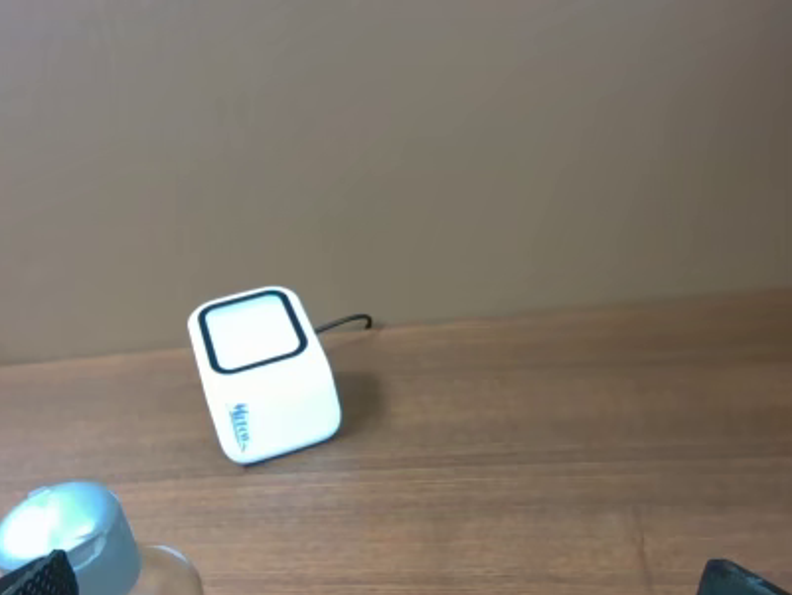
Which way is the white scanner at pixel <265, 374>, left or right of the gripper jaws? left
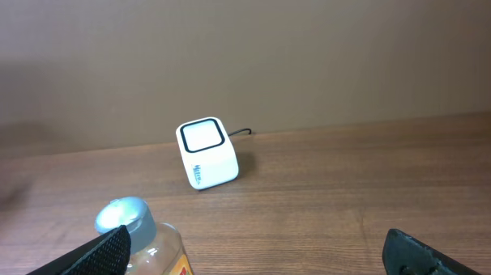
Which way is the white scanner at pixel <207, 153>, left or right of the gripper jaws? left
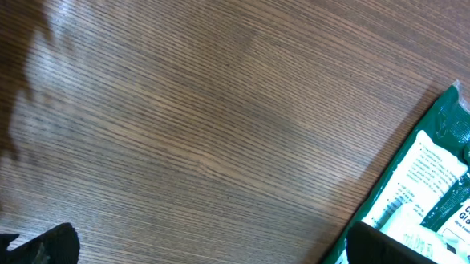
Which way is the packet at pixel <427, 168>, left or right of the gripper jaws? right
